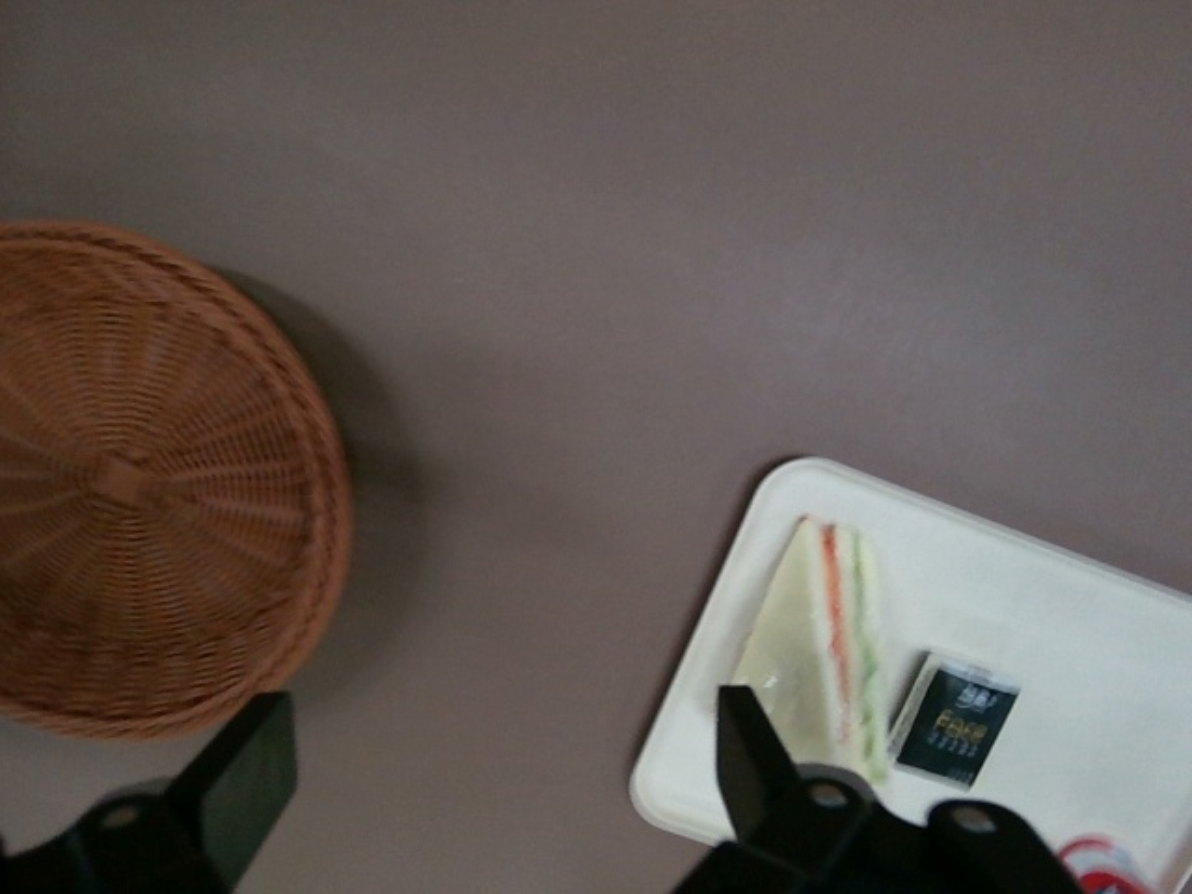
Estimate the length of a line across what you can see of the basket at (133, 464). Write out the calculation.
Real size ≈ 27.0 cm
Edges: (176, 252), (176, 732)
Size in pixels = 732 − 252 = 480 px
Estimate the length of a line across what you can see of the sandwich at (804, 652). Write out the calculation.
Real size ≈ 8.8 cm
Edges: (743, 655), (880, 650)
Size in pixels = √((880 − 743)² + (655 − 650)²) = 137 px
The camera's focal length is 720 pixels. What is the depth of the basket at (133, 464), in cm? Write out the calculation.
Distance = focal length × real size ÷ size in pixels = 720 × 27.0 ÷ 480 = 40.5 cm
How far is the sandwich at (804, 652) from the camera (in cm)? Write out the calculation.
Distance = focal length × real size ÷ size in pixels = 720 × 8.8 ÷ 137 = 46.2 cm
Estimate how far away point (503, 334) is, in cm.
42.2
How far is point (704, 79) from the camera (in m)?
0.394
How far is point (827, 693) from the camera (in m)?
0.464
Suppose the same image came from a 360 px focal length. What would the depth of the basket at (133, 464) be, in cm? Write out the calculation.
Distance = focal length × real size ÷ size in pixels = 360 × 27.0 ÷ 480 = 20.2 cm
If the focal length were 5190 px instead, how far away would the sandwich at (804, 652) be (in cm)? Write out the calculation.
Distance = focal length × real size ÷ size in pixels = 5190 × 8.8 ÷ 137 = 333.4 cm
